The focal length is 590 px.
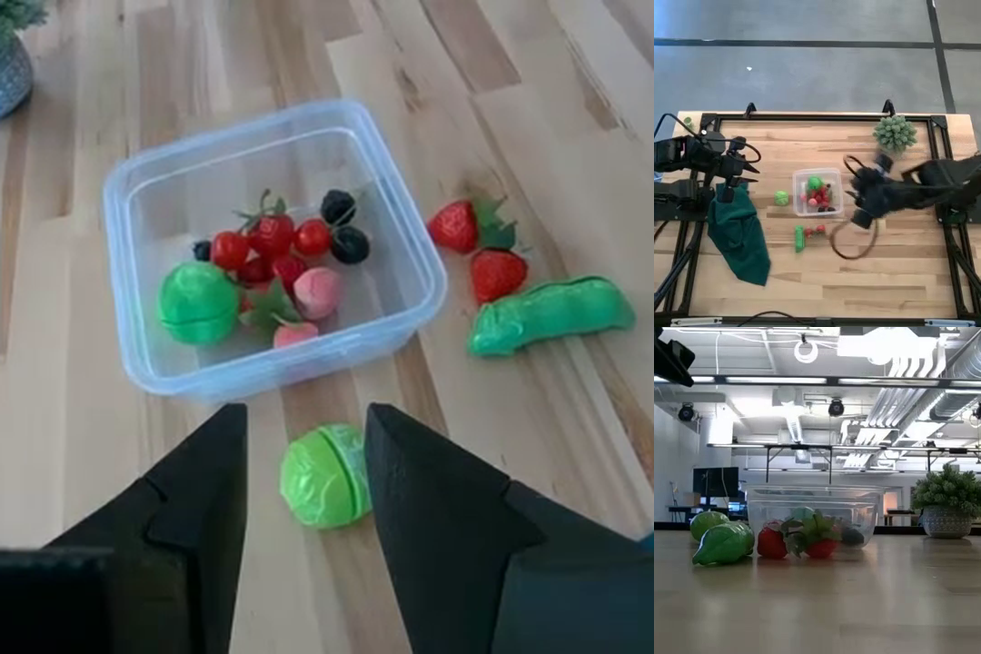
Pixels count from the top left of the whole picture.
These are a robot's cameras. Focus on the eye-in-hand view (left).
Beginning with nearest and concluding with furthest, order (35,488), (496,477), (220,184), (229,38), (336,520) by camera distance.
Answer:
(496,477), (336,520), (35,488), (220,184), (229,38)

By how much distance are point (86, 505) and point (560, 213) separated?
1.169ft

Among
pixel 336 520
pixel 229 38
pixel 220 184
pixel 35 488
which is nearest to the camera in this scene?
pixel 336 520

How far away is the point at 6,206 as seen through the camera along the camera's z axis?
45.4 centimetres

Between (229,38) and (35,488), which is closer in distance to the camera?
(35,488)

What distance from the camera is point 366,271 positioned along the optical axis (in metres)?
0.387

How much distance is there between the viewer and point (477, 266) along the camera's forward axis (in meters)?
0.361

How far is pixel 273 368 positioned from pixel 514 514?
247mm

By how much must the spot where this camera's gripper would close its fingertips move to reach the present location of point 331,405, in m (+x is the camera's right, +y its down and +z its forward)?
(0.003, 0.026, 0.237)

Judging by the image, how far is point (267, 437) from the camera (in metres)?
0.341

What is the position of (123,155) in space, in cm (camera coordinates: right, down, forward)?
(-17.0, -14.2, 47.2)

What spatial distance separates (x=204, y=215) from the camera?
418mm

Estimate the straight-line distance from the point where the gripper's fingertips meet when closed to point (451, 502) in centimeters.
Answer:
4.1

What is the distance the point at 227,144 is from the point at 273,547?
246 mm

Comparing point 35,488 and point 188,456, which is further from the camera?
point 35,488

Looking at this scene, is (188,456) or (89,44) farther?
(89,44)

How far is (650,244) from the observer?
1.293 ft

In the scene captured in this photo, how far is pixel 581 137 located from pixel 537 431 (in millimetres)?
235

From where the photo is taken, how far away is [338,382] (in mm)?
354

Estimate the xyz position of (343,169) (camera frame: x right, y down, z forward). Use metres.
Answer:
(0.011, -0.110, 0.415)

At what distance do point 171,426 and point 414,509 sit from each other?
11.65 inches

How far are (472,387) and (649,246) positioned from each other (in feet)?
0.507

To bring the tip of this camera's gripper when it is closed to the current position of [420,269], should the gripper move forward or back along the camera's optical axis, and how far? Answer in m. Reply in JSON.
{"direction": "forward", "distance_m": 0.207}

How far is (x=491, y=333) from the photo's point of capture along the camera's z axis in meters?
0.340

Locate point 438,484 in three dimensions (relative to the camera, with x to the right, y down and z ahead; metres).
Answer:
(0.014, 0.020, 0.076)

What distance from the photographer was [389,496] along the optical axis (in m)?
0.092

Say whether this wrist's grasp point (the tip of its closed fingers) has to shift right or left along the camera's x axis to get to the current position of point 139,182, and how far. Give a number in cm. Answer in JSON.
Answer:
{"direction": "left", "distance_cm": 12.1}
